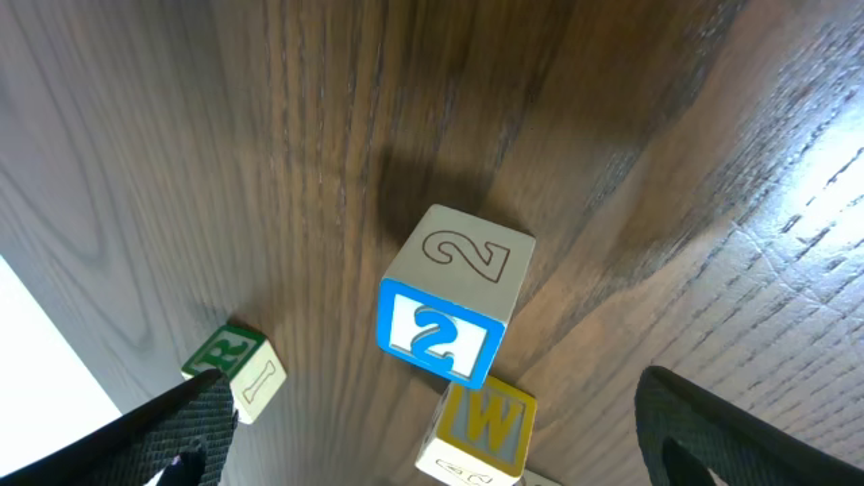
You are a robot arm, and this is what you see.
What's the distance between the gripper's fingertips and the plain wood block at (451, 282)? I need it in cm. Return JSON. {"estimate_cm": 2.6}
